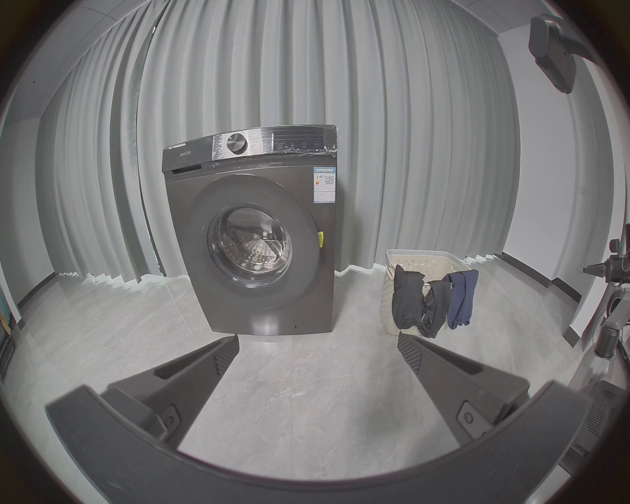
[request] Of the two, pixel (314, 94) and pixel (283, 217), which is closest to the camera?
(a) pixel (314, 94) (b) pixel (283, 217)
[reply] (b) pixel (283, 217)
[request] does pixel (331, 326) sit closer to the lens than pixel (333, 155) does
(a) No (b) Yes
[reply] (a) No
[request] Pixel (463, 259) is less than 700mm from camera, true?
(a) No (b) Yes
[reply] (a) No
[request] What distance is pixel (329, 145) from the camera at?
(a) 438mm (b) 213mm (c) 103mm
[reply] (a) 438mm
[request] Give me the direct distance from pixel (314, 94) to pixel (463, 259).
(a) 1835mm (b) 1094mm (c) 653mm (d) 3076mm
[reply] (a) 1835mm
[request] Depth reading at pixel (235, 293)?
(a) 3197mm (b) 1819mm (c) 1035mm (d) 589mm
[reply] (d) 589mm
